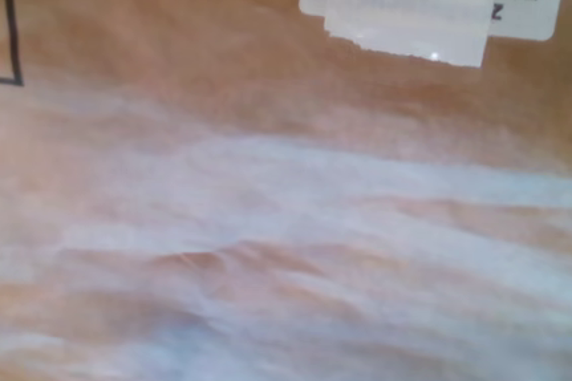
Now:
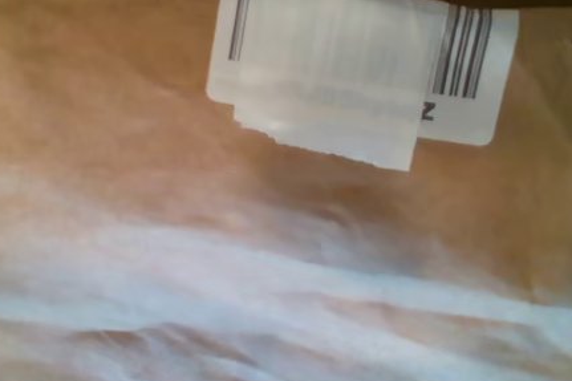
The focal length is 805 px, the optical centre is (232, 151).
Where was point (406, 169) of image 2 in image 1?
[478, 65]
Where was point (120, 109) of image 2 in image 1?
[220, 27]
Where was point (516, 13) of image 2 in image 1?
out of view
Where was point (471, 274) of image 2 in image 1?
[534, 158]
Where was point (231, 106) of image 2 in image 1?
[322, 18]
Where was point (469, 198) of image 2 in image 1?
[533, 88]
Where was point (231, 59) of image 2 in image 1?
out of view
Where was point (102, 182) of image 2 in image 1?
[201, 97]
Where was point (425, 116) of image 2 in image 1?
[494, 16]
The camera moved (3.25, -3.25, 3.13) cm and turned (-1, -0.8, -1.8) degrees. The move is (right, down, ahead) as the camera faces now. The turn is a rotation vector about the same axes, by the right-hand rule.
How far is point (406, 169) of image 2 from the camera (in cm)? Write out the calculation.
Match in image 1: (478, 65)
Lens distortion: small
Without the rotation = (478, 65) rotated by (1, 0.8, 1.8) degrees = (494, 58)
Shift in y = 58 - 169 = -111 px
Pixels from centre = 58 - 151 = -93 px
Depth = (focal length × move down - pixels from centre × move ahead) / shift = (805 × (-3.25) - (-93) × 3.13) / (-111) = (-2616.25 - (-291.09)) / (-111) = -2325.16 / (-111) = 20.9 cm
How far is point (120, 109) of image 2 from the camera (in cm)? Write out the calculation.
Match in image 1: (220, 27)
Lens distortion: small
Without the rotation = (220, 27) rotated by (1, 0.8, 1.8) degrees = (235, 12)
Shift in x = 235 - 120 = 115 px
Pixels from centre = 235 - 232 = 3 px
Depth = (focal length × move right - pixels from centre × move ahead) / shift = (805 × 3.25 - 3 × 3.13) / 115 = (2616.25 - 9.39) / 115 = 2606.86 / 115 = 22.7 cm
